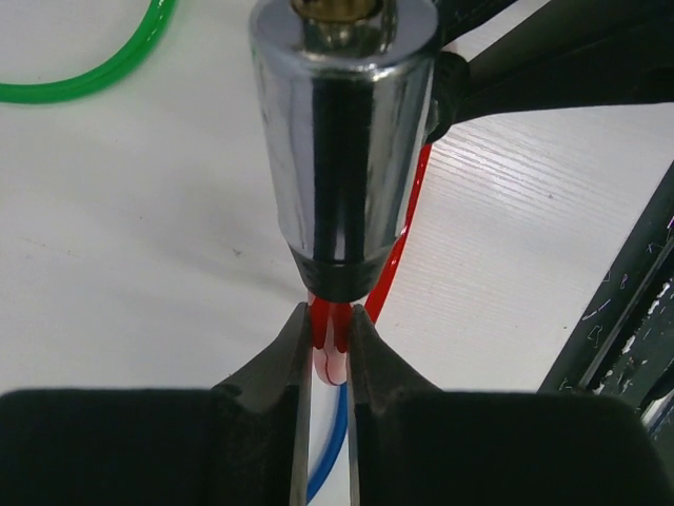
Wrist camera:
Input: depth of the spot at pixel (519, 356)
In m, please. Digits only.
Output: 0.329
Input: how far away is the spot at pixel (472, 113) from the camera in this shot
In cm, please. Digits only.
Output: 10.8
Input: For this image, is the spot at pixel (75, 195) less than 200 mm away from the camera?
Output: No
